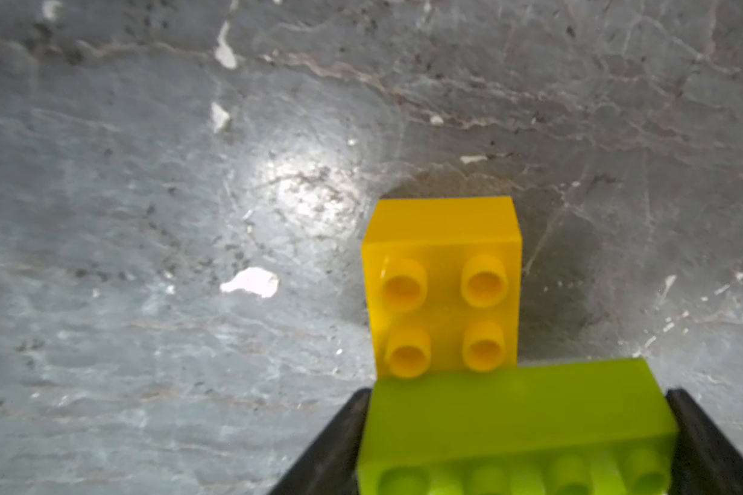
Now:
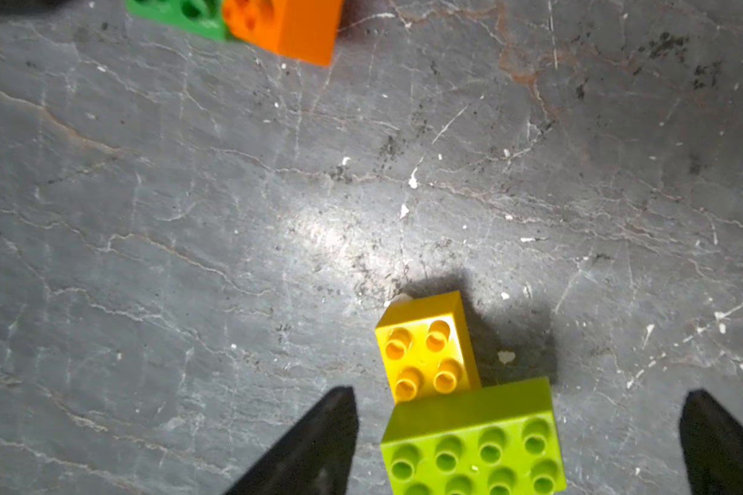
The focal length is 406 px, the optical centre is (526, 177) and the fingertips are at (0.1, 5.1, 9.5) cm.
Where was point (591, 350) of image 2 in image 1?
[581, 319]
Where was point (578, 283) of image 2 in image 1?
[563, 224]
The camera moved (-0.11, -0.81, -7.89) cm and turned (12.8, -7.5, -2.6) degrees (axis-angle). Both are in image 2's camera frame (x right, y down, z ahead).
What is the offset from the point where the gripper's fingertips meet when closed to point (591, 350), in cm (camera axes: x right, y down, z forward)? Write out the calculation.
Match in image 1: (581, 319)
Lens distortion: small
Corrected for the turn = (581, 319) rotated by (-12.8, 7.5, 2.6) degrees = (637, 442)
Shift in y = 442 - 350 = 92 px
Pixels from centre = 442 - 177 = 265 px
Depth = (focal length × move down - pixels from centre × move ahead) / shift = (406 × (-0.81) - 265 × (-7.89)) / 92 = (-328.86 - (-2090.85)) / 92 = 1761.99 / 92 = 19.2 cm
Right of the camera ≈ 3.1 cm
Down from the camera ≈ 7.6 cm
From the fingertips = (right, down, depth) - fingertips = (3.1, 7.6, 19.2) - (0.1, 5.1, 9.5) = (3.0, 2.5, 9.7) cm
If I closed now, would that point be between the fingertips? no
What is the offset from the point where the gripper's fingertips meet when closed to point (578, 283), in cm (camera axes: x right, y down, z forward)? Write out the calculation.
Match in image 1: (563, 224)
Lens distortion: small, but non-square pixels can throw off triangulation
Depth ≈ 17.6 cm
Right of the camera ≈ 2.3 cm
Down from the camera ≈ 4.3 cm
From the fingertips = (right, down, depth) - fingertips = (2.3, 4.3, 17.6) - (0.1, 5.1, 9.5) = (2.2, -0.8, 8.1) cm
If I closed now, would that point be between the fingertips? no
